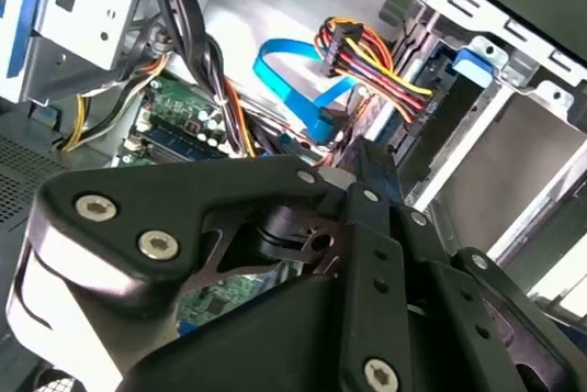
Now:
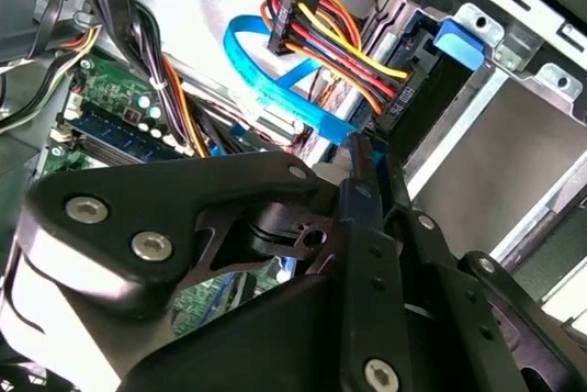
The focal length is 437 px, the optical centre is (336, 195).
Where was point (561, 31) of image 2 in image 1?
[552, 56]
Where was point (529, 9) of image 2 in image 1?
[526, 40]
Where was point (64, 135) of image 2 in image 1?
[135, 145]
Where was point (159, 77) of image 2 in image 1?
[222, 95]
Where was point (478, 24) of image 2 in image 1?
[488, 51]
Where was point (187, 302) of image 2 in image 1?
[233, 294]
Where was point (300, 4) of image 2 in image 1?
[346, 38]
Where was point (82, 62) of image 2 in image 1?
[152, 82]
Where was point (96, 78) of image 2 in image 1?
[162, 96]
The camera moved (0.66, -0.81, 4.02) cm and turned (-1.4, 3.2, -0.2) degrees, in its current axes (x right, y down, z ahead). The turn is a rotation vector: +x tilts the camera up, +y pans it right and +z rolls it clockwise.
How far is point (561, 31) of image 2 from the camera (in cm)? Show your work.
Match in image 1: (552, 56)
Lens distortion: small
With the camera's turn undone = (552, 56) rotated by (1.4, -3.2, 0.2) degrees = (524, 49)
Disparity in x = 524 - 561 = -37 px
Pixels from centre = 524 - 336 = 188 px
Depth = (focal length · move right - pixels from centre · move ahead) / disparity = (437 · 0.66 - 188 · 4.02) / (-37) = (288.42 - 755.76) / (-37) = -467.34 / (-37) = 12.6 cm
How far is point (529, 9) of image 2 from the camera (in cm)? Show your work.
Match in image 1: (526, 40)
Lens distortion: small
With the camera's turn undone = (526, 40) rotated by (1.4, -3.2, 0.2) degrees = (500, 32)
Disparity in x = 500 - 529 = -29 px
Pixels from centre = 500 - 336 = 164 px
Depth = (focal length · move right - pixels from centre · move ahead) / disparity = (437 · 0.66 - 164 · 4.02) / (-29) = (288.42 - 659.28) / (-29) = -370.86 / (-29) = 12.8 cm
